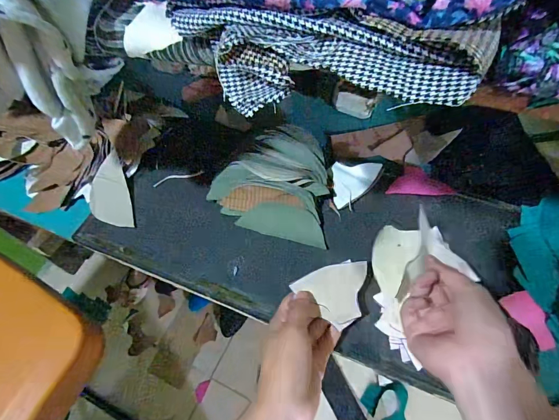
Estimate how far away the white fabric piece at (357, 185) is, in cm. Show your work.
Edges: (331, 167), (382, 167)
Physical size ≈ 6.7 cm
Size in pixels = 382 − 331 = 51 px
Focal length ≈ 330 px
Depth = focal length × physical size ÷ size in pixels = 330 × 6.7 ÷ 51 = 43.4 cm
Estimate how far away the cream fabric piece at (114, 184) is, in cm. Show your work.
Edges: (112, 150), (127, 227)
Physical size ≈ 10.3 cm
Size in pixels = √((127 − 112)² + (227 − 150)²) = 78 px
Depth = focal length × physical size ÷ size in pixels = 330 × 10.3 ÷ 78 = 43.6 cm
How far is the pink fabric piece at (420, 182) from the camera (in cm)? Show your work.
Edges: (386, 191), (456, 194)
Physical size ≈ 9.4 cm
Size in pixels = √((456 − 386)² + (194 − 191)²) = 70 px
Depth = focal length × physical size ÷ size in pixels = 330 × 9.4 ÷ 70 = 44.3 cm
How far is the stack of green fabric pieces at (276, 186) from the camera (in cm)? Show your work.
Edges: (209, 188), (330, 188)
Physical size ≈ 15.2 cm
Size in pixels = 330 − 209 = 121 px
Depth = focal length × physical size ÷ size in pixels = 330 × 15.2 ÷ 121 = 41.5 cm
